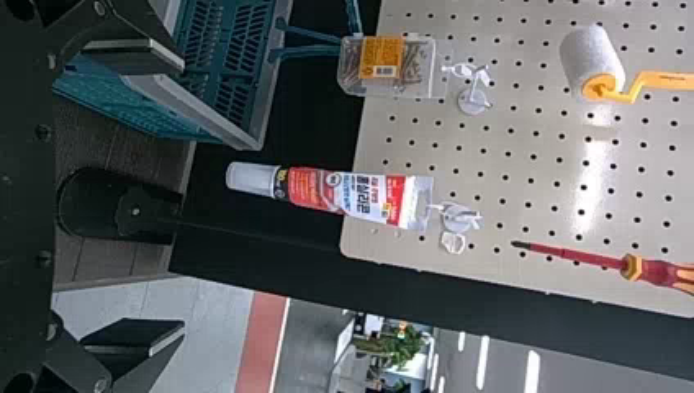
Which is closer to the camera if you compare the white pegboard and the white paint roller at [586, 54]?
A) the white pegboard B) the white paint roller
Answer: B
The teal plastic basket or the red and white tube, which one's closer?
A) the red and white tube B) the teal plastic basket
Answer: A
